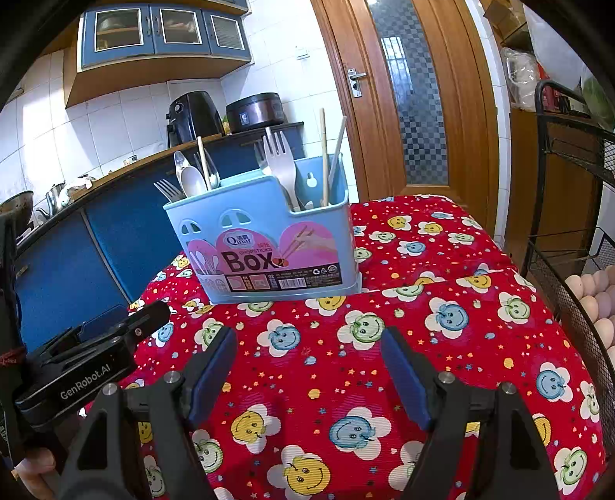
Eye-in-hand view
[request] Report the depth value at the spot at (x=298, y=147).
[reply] ~134.4 cm
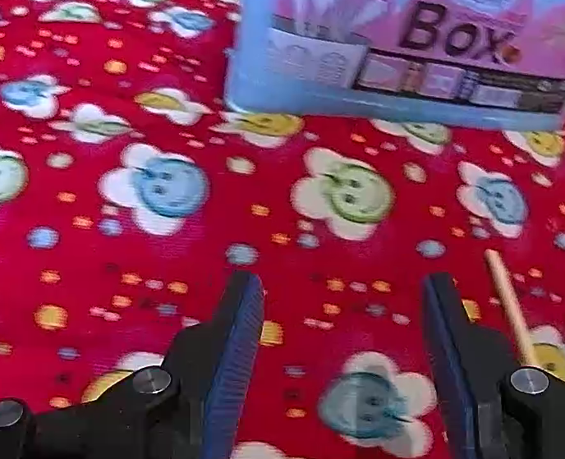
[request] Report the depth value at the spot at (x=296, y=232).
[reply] ~19.5 cm
